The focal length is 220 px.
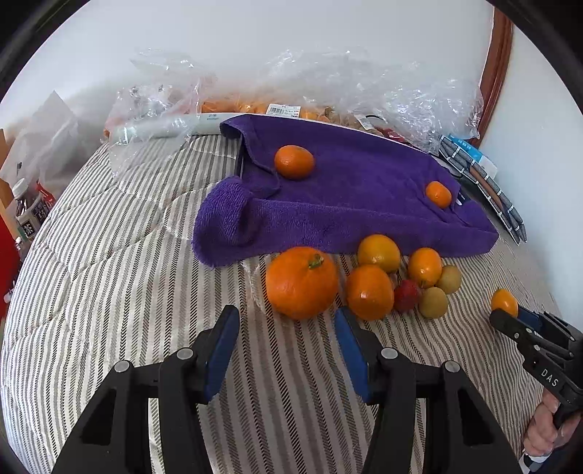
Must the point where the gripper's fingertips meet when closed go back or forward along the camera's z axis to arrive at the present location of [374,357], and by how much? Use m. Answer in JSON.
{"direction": "back", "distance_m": 0.057}

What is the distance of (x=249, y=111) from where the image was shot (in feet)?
1.078

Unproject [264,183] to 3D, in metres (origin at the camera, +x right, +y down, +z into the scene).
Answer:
(-0.022, -0.066, 0.205)

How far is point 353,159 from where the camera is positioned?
287mm

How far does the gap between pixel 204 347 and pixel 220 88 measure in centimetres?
44.8

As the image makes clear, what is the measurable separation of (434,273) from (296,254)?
0.116 m

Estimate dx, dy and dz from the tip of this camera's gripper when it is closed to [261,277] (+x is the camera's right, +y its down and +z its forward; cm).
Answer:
(-1.8, -1.8, 1.8)

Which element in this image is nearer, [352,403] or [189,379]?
[189,379]

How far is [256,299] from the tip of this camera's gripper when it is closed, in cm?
2.2

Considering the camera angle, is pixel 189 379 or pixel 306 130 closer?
pixel 189 379

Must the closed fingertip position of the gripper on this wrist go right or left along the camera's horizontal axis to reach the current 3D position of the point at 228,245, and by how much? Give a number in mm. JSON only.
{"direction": "left", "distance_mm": 39}

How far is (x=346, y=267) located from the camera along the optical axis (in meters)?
0.168

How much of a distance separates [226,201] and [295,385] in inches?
4.45

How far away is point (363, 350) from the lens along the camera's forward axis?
0.078 metres

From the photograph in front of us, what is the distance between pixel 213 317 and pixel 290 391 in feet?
0.202

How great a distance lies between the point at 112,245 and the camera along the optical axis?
141 millimetres

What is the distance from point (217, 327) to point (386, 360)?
0.072 meters

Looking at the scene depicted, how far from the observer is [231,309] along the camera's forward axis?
0.107m

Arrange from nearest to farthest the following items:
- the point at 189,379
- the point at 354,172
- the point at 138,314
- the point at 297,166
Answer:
the point at 189,379, the point at 138,314, the point at 297,166, the point at 354,172

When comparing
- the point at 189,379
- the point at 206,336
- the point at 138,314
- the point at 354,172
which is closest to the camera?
the point at 189,379

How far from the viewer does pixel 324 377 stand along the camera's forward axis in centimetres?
11.1

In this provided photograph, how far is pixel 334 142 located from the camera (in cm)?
29.2

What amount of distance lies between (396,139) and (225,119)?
0.314 m

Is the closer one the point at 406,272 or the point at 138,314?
the point at 138,314

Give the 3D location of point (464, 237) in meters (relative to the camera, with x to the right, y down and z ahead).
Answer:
(0.186, -0.016, 0.182)

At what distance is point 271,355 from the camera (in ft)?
0.382

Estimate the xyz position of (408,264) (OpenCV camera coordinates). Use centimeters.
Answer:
(10.0, 1.0, 16.7)
